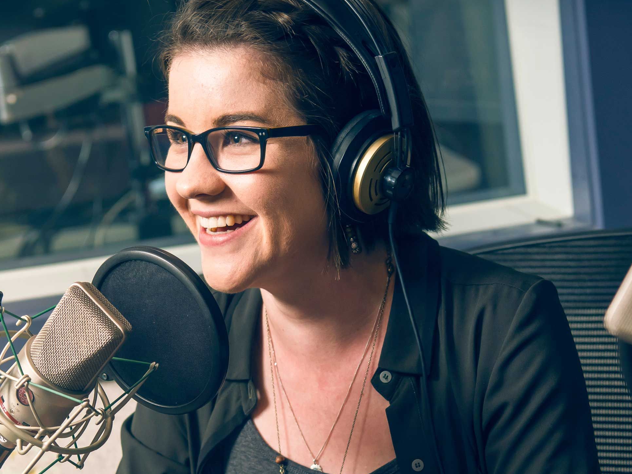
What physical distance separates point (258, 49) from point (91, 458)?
0.92 meters

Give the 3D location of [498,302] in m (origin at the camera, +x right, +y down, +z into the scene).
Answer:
(0.23, 0.08, 0.91)

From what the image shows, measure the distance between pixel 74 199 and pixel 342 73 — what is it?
53.5 inches

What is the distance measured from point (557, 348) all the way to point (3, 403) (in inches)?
23.4

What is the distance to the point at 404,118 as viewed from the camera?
0.83 metres

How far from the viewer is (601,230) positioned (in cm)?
96

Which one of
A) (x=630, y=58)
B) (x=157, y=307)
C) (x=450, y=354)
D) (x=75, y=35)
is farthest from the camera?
(x=75, y=35)

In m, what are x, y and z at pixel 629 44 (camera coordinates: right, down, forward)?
(0.62, -0.38, 1.46)

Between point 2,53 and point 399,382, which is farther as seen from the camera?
point 2,53

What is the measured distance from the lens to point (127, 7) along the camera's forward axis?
1971mm

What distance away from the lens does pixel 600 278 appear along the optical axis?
95 cm

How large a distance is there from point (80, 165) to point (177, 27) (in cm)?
132

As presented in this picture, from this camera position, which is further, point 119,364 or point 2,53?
point 2,53

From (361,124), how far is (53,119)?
1.50 m

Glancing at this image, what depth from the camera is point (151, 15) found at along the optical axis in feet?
6.29

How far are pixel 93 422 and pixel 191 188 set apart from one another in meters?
0.69

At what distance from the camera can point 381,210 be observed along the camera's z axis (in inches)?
34.9

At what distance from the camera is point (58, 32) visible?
1759 millimetres

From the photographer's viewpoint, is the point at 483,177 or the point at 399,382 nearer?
the point at 399,382

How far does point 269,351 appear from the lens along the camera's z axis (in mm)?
1044

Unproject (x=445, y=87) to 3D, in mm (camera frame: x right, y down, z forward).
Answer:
(331, -382, 1877)

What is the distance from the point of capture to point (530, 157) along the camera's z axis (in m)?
1.75

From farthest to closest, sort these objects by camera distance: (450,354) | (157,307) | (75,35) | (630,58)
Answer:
(75,35) → (630,58) → (450,354) → (157,307)
